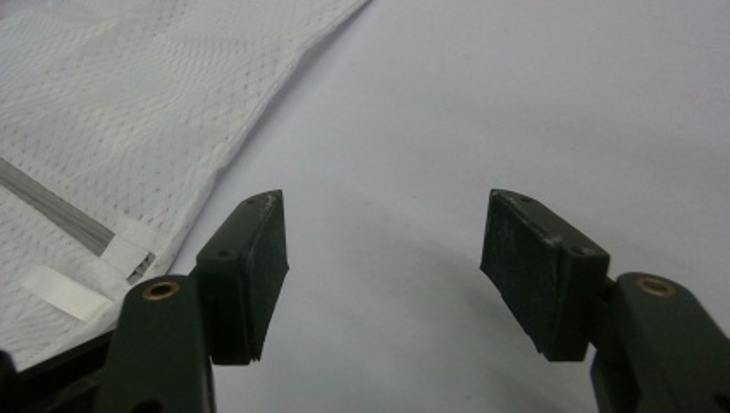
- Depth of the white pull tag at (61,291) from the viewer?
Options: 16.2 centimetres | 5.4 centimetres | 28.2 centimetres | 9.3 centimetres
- 16.2 centimetres
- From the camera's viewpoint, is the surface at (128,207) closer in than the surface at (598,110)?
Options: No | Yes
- No
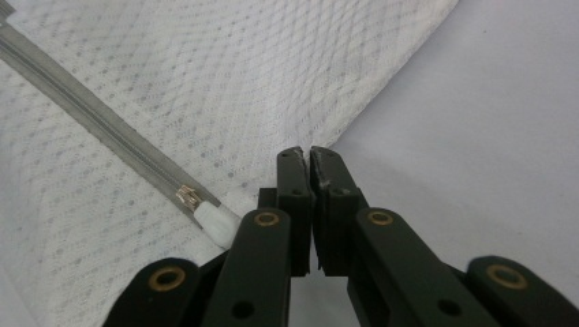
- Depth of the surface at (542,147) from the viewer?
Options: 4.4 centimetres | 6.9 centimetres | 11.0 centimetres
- 11.0 centimetres
